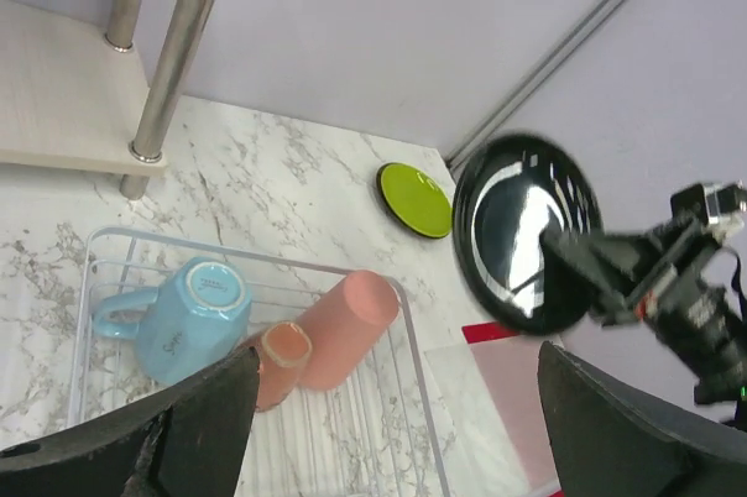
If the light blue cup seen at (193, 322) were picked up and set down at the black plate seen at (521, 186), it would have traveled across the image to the right.
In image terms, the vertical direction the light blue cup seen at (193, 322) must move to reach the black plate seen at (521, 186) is up.
